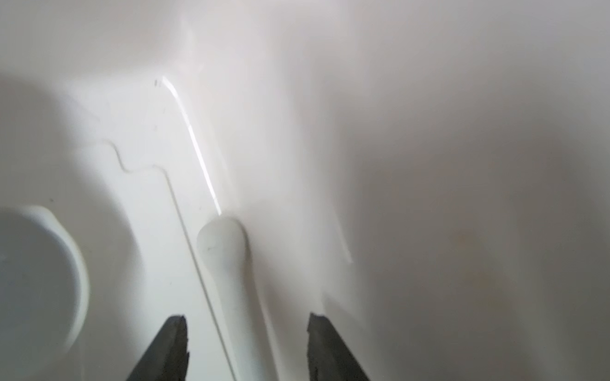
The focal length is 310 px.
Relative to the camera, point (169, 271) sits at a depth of 6.2 in.
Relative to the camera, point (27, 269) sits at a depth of 5.0 in.
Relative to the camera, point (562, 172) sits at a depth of 2.1 in.
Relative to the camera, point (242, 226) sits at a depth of 7.0 in.
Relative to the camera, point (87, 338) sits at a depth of 5.4 in.
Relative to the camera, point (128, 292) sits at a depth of 5.8 in.
